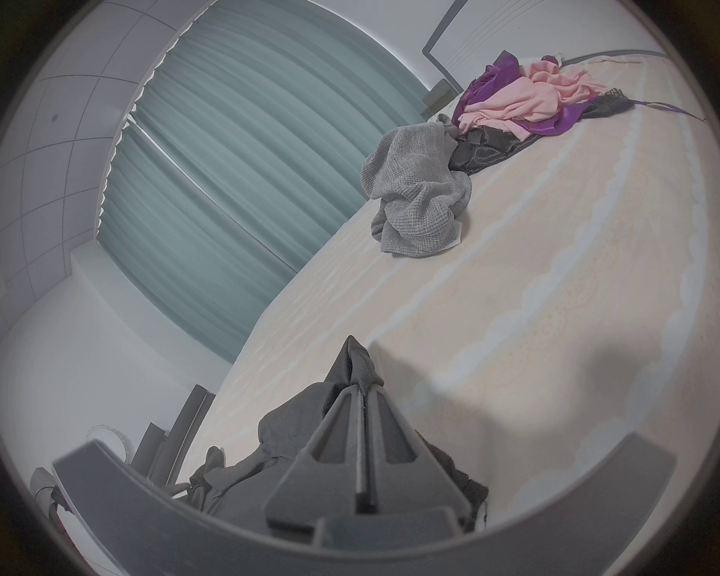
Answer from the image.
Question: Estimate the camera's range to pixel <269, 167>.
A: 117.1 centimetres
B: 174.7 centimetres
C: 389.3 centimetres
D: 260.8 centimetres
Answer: A

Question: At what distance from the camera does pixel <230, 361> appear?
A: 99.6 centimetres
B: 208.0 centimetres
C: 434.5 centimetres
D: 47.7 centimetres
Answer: B

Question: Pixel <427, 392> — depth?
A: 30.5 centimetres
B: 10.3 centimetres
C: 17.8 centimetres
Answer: B

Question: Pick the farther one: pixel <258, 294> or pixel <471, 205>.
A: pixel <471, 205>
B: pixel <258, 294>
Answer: B

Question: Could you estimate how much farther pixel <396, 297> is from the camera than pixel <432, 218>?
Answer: 3.1 centimetres.

